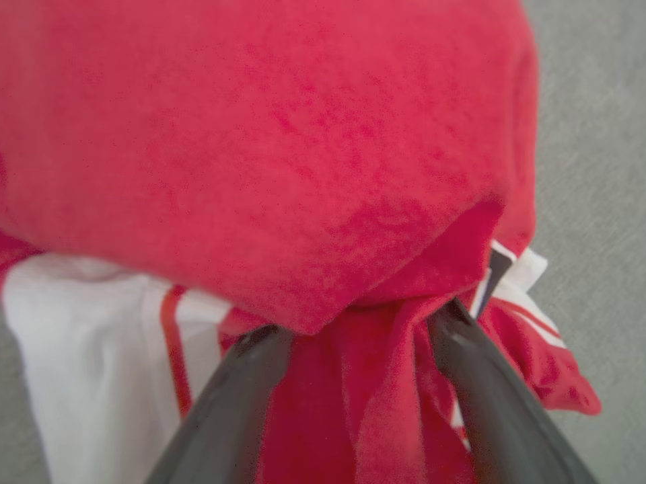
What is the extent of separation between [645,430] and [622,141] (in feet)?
0.49

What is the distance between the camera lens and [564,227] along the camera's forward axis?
0.464 ft

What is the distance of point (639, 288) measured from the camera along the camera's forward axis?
0.476 feet

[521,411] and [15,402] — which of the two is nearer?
[521,411]

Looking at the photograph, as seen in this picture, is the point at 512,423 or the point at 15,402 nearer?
the point at 512,423

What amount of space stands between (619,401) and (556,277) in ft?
0.24

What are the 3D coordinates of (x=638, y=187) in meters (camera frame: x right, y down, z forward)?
(0.163, -0.028, 0.148)

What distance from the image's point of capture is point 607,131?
149 mm

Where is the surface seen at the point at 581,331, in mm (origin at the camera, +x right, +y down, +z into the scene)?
(121, 42, 140)

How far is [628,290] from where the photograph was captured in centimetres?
14.4

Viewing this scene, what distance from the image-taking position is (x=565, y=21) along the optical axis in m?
0.15

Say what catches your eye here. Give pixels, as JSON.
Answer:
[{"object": "white sleeve panel", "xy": [87, 349]}]

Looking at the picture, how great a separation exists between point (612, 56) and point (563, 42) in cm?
3.2

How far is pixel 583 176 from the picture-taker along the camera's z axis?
14.5cm

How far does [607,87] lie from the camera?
151 mm

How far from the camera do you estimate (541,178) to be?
142 mm

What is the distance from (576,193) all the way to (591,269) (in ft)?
0.12
